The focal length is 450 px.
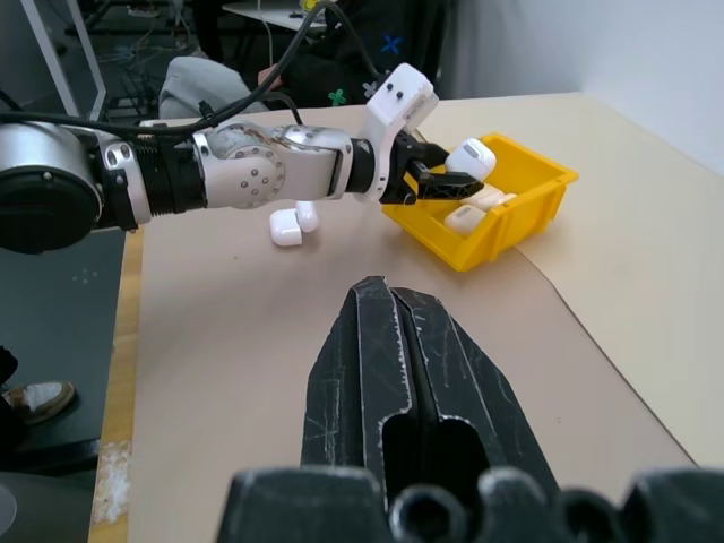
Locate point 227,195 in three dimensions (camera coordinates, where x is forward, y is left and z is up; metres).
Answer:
(0.334, 0.095, 0.056)

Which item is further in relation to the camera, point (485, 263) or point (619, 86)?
point (619, 86)

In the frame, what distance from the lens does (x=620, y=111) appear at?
0.778m

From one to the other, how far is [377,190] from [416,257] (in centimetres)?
10.0

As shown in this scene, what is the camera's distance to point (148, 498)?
0.934 ft

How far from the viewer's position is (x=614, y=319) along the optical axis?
41.6 cm

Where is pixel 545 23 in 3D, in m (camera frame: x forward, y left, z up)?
(0.919, -0.400, 0.516)

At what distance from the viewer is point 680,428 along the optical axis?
0.334 meters

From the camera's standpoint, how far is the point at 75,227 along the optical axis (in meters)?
0.279

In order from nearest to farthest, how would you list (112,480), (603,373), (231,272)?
(112,480) → (603,373) → (231,272)

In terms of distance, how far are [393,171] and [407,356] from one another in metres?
0.349

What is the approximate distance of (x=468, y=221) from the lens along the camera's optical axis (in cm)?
48.6

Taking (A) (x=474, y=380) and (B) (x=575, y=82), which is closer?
(A) (x=474, y=380)

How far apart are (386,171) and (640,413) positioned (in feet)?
0.928

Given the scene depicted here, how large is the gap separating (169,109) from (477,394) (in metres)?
1.241

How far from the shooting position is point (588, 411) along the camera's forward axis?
0.344m

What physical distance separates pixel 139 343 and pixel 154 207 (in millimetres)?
127

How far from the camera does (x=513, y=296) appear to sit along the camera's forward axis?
429 mm

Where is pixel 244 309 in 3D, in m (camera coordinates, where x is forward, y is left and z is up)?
(0.406, 0.100, -0.036)

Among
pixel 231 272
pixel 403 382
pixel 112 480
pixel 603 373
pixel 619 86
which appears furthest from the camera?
pixel 619 86

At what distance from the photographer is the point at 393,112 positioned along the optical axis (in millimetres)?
367

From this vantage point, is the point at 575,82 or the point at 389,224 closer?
the point at 389,224

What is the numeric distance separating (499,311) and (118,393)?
0.331 metres
